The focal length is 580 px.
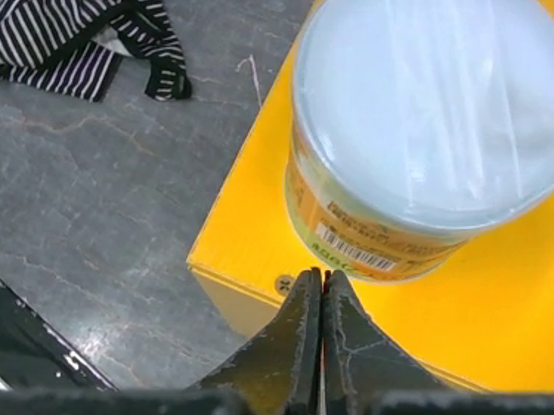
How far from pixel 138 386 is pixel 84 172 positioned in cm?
21.4

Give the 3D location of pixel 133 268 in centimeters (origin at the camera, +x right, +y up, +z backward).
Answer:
(-13.5, -5.8, -56.1)

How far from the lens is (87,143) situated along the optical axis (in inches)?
23.42

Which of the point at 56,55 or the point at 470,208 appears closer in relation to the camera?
the point at 470,208

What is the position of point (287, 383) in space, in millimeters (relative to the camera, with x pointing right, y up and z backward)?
(1, -24, -79)

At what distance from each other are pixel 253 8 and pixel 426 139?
1.808 feet

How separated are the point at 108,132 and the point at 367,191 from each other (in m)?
0.507

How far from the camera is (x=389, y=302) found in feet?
0.687

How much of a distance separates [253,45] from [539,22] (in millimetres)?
509

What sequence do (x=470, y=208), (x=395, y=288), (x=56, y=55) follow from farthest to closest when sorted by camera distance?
(x=56, y=55) → (x=395, y=288) → (x=470, y=208)

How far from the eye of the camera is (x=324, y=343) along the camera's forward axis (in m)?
0.102

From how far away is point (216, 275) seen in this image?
0.214m

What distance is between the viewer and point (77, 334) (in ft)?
1.781

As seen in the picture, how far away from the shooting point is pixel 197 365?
0.536 m

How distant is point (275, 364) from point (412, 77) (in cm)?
8.3

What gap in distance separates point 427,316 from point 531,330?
0.131 ft

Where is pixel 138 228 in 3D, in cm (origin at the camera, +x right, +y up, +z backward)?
(-13.3, -2.0, -57.2)

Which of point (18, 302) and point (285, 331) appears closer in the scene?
point (285, 331)

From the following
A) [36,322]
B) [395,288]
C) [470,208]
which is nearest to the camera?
[470,208]

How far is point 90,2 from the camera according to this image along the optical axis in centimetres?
59.1

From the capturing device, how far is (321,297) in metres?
0.123

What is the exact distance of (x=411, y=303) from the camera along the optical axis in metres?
0.209

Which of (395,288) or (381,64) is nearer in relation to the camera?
(381,64)
